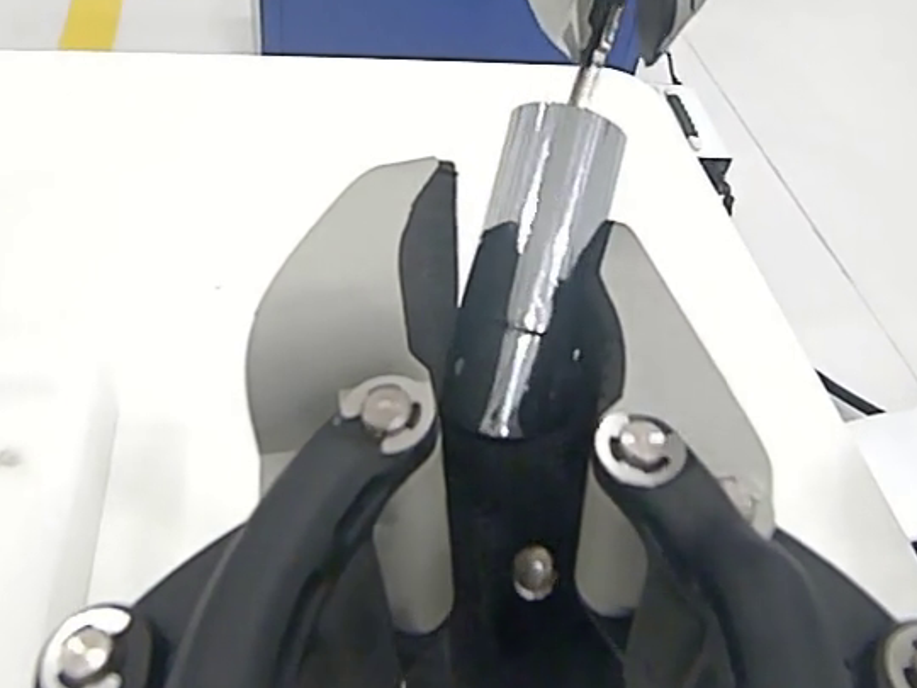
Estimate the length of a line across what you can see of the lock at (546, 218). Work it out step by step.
Physical span ≈ 4.9 cm
Edges: (495, 435), (575, 101)
Span in the image = sqrt((575 - 495)^2 + (435 - 101)^2) = 343 px
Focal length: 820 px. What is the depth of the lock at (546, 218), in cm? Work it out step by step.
Distance = focal length * physical span / span in the image = 820 * 4.9 / 343 = 11.7 cm
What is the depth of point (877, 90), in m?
2.116
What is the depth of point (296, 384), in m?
0.091
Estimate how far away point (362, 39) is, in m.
1.241
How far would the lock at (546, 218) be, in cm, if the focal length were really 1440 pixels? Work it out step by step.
Distance = focal length * physical span / span in the image = 1440 * 4.9 / 343 = 20.6 cm
